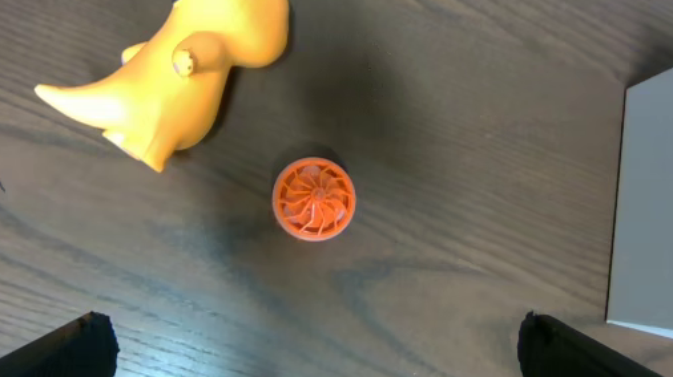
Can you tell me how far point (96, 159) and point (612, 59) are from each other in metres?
0.397

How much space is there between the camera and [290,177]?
265 mm

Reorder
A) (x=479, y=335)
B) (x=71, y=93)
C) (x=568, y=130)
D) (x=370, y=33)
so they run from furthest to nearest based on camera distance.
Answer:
1. (x=568, y=130)
2. (x=370, y=33)
3. (x=479, y=335)
4. (x=71, y=93)

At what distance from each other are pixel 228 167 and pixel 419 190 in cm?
13.2

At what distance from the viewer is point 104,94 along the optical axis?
21.4 cm

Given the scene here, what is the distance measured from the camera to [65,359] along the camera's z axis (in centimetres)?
7.5

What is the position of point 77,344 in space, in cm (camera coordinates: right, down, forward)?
(-4.9, 3.0, 7.9)

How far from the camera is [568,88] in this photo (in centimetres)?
34.6

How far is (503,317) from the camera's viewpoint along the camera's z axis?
0.303 m

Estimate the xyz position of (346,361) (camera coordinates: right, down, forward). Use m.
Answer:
(0.006, 0.111, 0.276)

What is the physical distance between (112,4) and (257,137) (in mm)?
134

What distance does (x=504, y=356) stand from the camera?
299 millimetres

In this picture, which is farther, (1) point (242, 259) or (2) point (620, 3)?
(2) point (620, 3)

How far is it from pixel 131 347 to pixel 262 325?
7.9 centimetres

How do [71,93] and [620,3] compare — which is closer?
[71,93]

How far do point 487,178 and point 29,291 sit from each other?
1.008 ft

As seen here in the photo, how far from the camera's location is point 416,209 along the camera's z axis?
0.303 meters

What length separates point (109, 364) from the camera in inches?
3.65

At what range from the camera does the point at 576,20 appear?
14.12 inches

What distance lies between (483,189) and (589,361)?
0.251 meters

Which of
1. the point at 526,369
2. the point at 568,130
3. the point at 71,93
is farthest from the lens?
the point at 568,130

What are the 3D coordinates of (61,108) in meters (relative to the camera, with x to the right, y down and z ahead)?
(-0.140, -0.041, 0.211)

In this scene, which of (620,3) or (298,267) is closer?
(298,267)
